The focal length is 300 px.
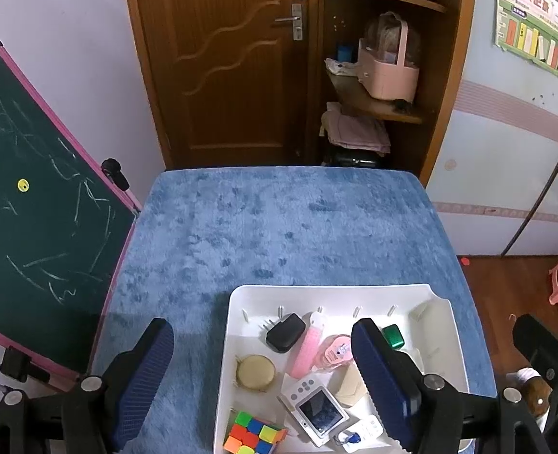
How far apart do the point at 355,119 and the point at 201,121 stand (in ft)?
2.649

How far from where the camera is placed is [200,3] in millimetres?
1031

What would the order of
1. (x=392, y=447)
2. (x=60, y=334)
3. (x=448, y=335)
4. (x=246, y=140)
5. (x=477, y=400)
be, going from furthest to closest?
1. (x=246, y=140)
2. (x=60, y=334)
3. (x=448, y=335)
4. (x=392, y=447)
5. (x=477, y=400)

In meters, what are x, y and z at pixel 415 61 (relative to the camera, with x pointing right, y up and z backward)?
(0.476, 0.574, -0.831)

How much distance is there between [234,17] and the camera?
1095 millimetres

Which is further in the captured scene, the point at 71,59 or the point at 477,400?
the point at 71,59

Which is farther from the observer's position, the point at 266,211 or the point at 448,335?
the point at 266,211

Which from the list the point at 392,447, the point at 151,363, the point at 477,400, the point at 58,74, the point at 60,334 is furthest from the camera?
the point at 58,74

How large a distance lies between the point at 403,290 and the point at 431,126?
702 millimetres

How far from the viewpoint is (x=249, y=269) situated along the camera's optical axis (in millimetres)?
503

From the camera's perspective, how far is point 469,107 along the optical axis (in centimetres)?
76.7

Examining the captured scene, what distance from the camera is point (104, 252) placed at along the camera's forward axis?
24.63 inches

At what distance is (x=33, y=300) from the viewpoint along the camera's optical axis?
406 mm

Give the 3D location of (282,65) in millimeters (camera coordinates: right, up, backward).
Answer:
(27, 779, -1280)

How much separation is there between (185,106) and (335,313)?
1.389m

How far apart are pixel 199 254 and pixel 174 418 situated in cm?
28.9

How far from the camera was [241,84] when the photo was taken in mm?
1355

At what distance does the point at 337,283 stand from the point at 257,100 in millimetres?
1212

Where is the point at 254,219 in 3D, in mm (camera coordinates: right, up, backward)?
(-47, 15, -584)

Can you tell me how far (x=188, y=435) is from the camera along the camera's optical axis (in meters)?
0.309

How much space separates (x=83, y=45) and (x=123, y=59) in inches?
12.18

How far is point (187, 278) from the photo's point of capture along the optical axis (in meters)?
0.487

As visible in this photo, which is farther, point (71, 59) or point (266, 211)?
point (71, 59)
